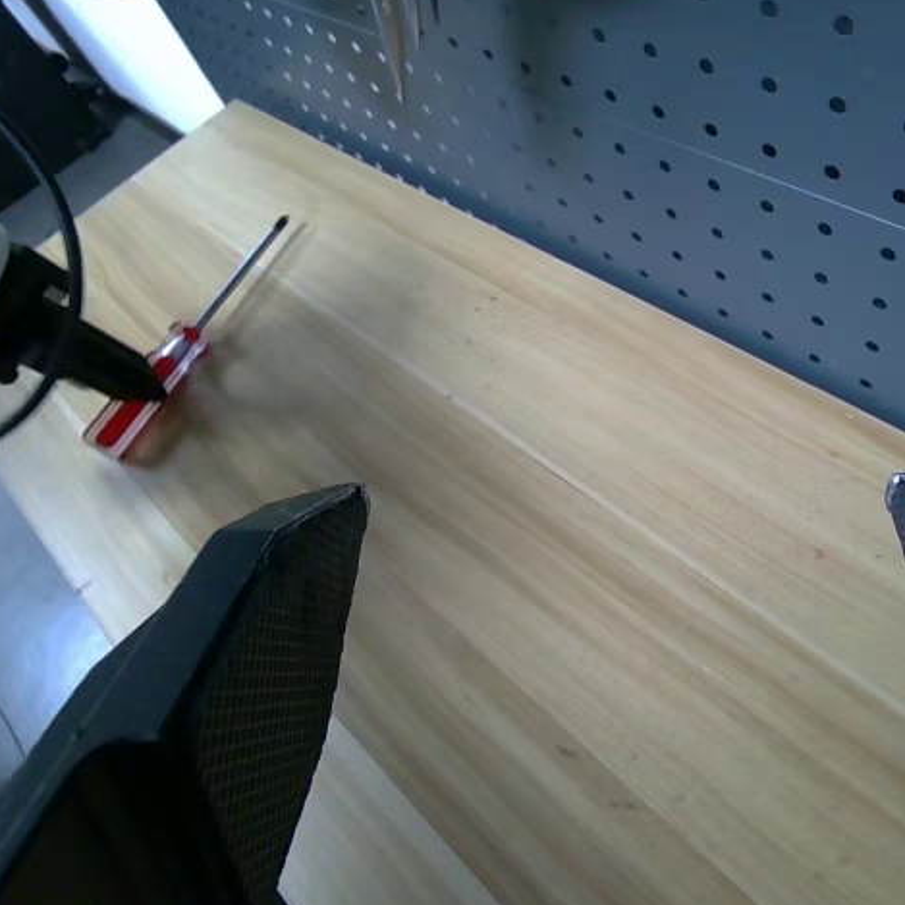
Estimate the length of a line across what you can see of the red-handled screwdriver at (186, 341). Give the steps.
True span ≈ 17.5 cm
Edges: (100, 449), (287, 218)
Apparent span = √((287 − 100)² + (449 − 218)²) = 297 px
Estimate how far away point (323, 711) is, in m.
0.084
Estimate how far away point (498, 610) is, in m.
0.305
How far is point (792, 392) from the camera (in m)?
0.328
